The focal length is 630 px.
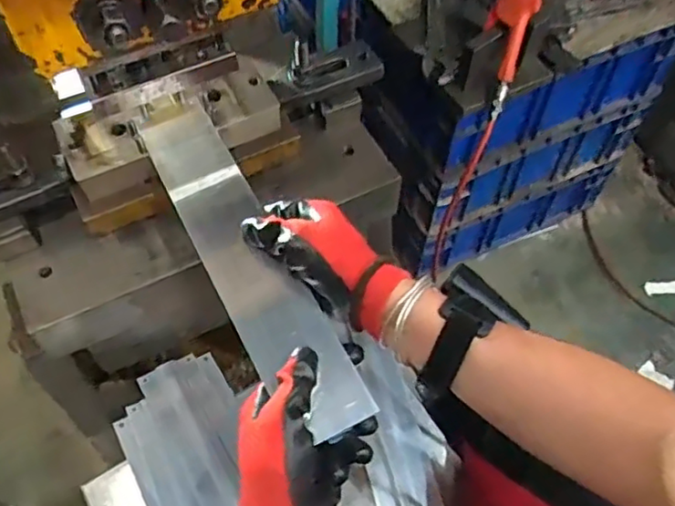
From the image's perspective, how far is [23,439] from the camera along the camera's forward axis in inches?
44.24

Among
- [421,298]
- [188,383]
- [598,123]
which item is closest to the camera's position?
[421,298]

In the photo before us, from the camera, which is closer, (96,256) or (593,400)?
(593,400)

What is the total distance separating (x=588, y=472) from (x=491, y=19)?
2.340 feet

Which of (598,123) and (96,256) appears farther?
(598,123)

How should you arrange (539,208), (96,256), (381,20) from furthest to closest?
(539,208), (381,20), (96,256)

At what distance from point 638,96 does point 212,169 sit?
1.033 m

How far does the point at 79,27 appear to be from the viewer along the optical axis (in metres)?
0.387

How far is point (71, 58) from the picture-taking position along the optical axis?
0.400 meters

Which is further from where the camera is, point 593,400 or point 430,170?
point 430,170

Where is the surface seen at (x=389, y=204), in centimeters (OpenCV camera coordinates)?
(5.4, -5.0, 65.2)

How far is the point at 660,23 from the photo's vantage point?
43.02 inches

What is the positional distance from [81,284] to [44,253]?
0.051 meters

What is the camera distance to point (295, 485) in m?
0.389

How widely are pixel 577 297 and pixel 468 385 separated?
108.7 centimetres

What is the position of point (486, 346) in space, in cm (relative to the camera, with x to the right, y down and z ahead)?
(9.9, 6.2, 42.2)

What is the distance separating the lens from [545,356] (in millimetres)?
407

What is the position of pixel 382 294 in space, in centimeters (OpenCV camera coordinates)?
(3.2, 2.9, 44.4)

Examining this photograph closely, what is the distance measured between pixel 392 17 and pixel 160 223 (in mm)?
640

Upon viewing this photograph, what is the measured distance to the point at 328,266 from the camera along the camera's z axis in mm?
450

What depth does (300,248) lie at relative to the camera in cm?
46.1

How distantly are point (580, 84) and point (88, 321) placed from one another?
3.060 feet

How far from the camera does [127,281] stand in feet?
1.780
